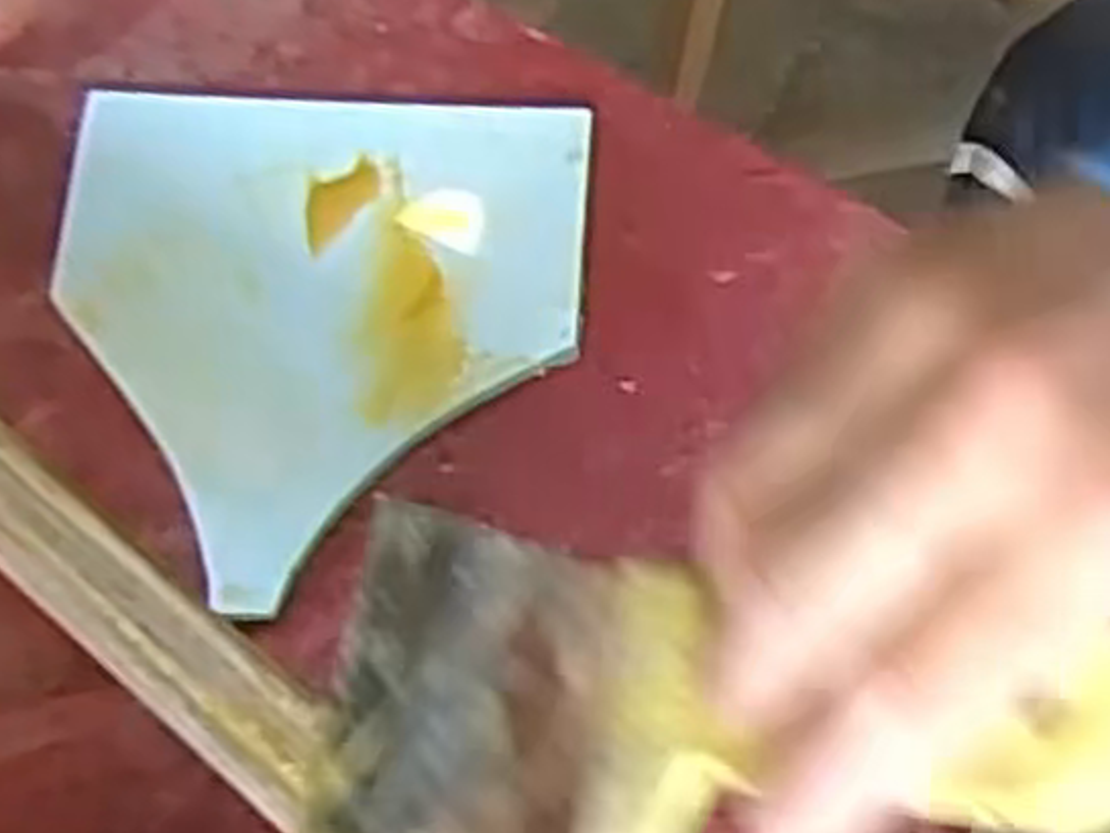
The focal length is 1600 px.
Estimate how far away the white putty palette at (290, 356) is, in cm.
55.6
